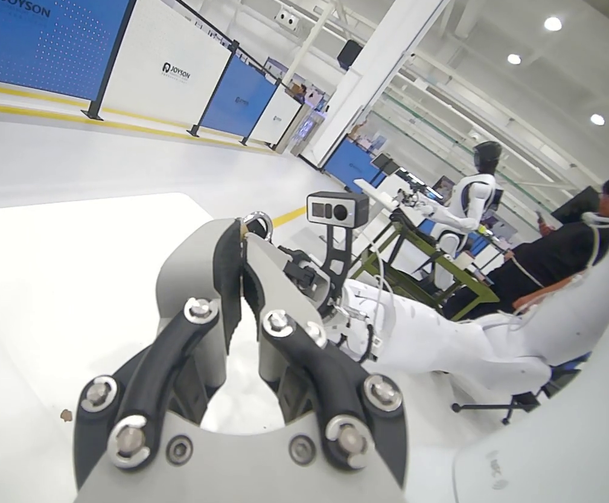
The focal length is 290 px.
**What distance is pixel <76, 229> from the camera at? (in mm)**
454

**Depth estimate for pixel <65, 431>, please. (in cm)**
25

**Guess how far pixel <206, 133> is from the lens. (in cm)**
359

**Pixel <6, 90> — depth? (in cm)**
141

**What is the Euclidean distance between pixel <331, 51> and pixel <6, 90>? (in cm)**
650

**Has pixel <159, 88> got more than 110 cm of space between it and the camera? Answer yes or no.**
yes

